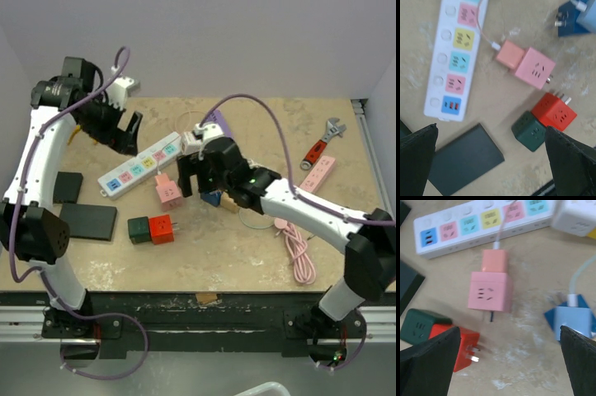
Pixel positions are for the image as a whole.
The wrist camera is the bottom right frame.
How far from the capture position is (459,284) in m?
0.352

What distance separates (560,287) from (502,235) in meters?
0.141

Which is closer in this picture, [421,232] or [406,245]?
[421,232]

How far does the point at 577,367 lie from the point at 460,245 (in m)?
0.303

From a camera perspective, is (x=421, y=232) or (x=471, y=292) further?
(x=421, y=232)

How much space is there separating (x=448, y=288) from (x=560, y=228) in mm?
231

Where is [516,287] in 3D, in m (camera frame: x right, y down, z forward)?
(0.034, -0.018, 0.321)

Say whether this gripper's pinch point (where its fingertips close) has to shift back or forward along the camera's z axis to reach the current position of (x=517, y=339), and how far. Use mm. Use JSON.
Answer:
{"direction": "forward", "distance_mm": 159}

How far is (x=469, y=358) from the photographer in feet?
1.004

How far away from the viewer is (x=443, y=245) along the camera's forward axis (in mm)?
340

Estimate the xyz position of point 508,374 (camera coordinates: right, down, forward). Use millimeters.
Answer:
(18, 131, 301)

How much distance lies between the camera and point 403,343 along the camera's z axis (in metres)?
0.365

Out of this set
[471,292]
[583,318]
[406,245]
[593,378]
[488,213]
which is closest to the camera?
[593,378]

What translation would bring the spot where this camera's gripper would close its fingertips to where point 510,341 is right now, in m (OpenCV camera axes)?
(0.013, 0.048, 0.161)

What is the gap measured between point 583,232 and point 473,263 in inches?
7.94

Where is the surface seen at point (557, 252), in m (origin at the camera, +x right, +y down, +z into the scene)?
(0.107, -0.081, 0.311)

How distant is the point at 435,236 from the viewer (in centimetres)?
34.8

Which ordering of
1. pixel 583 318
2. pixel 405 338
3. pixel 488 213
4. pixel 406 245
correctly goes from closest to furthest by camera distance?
1. pixel 583 318
2. pixel 405 338
3. pixel 488 213
4. pixel 406 245

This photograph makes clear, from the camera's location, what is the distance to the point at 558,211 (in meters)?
0.246

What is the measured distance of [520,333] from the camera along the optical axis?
0.306m

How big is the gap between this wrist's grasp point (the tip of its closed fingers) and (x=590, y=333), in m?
0.116

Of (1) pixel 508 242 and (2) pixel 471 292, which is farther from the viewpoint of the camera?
(1) pixel 508 242

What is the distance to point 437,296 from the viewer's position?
0.361m

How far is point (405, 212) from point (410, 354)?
415 mm

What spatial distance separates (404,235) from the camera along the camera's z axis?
407 millimetres

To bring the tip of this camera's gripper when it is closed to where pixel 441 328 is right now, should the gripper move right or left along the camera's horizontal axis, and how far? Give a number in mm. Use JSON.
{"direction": "left", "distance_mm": 97}

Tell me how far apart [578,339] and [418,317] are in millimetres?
263
